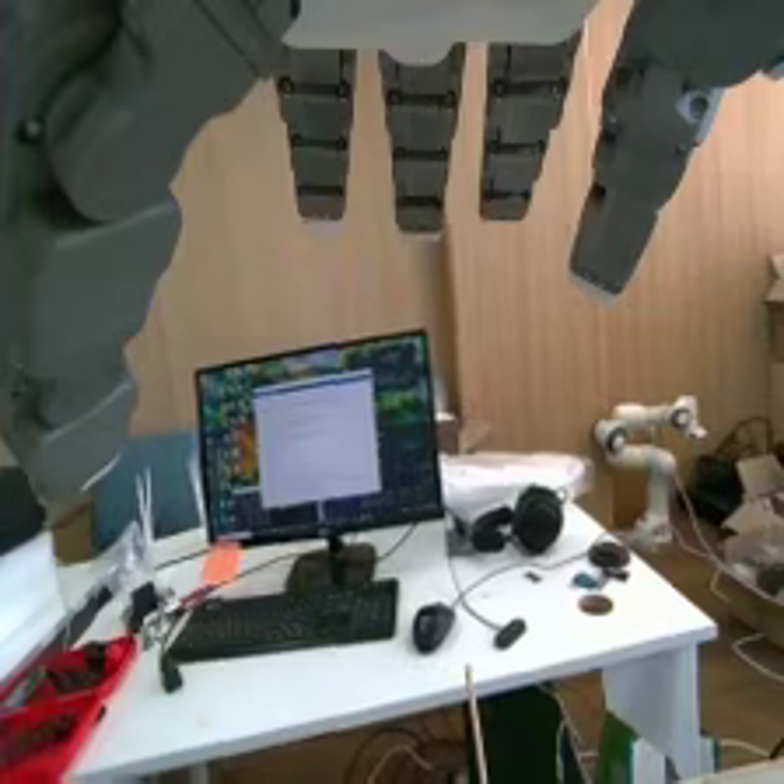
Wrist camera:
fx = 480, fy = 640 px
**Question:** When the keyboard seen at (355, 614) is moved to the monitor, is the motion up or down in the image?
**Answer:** up

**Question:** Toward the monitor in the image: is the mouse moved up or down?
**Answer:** up

